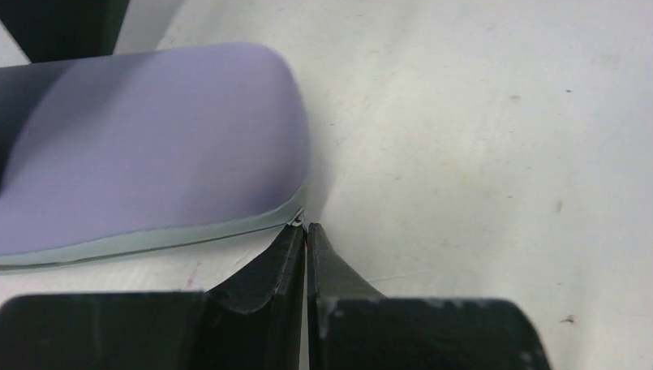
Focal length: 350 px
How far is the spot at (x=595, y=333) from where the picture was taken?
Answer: Approximately 15.1 centimetres.
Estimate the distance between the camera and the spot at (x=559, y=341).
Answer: Approximately 15.0 centimetres.
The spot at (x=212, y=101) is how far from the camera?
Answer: Approximately 12.3 centimetres.
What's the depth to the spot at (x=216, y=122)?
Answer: Approximately 12.2 centimetres.
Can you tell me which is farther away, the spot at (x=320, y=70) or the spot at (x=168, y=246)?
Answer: The spot at (x=320, y=70).
